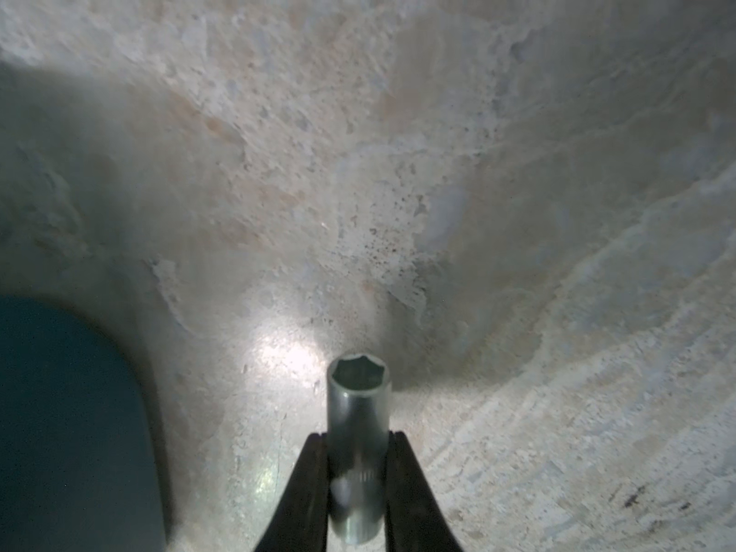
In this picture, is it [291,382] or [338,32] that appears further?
[291,382]

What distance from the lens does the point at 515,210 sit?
0.295 feet

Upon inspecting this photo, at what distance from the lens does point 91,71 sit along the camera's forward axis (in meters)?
0.076

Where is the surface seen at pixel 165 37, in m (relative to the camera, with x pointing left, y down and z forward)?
(0.051, -0.056, 0.074)

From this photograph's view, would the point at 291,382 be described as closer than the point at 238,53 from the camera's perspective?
No

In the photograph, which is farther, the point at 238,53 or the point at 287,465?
the point at 287,465

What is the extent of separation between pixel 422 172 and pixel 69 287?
0.116 meters

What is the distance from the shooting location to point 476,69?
3.10 inches

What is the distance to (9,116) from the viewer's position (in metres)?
0.078

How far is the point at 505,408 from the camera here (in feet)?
0.365

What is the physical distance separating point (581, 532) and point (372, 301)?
126mm

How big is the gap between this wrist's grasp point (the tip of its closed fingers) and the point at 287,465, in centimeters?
4.0

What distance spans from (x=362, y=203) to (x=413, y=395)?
2.51 inches

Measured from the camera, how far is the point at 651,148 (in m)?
0.086

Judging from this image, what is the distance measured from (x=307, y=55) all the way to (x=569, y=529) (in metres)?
0.183

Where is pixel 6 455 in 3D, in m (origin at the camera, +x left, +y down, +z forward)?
(0.080, 0.037, 0.064)

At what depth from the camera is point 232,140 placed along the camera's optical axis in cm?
8.2

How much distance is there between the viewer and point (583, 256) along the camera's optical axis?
0.310ft

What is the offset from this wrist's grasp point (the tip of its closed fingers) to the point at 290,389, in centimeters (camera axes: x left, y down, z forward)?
(2.2, -1.3, 1.2)

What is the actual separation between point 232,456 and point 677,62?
0.175m

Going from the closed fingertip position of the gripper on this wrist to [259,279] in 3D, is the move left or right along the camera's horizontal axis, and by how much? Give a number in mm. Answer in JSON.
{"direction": "left", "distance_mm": 29}

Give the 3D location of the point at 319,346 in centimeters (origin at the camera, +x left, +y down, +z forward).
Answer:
(1.6, 2.2, 10.2)

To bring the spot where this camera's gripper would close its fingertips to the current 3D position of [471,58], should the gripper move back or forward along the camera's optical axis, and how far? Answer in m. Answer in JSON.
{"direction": "back", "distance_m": 0.017}

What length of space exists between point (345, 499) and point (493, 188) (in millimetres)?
87

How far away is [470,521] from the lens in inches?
5.06
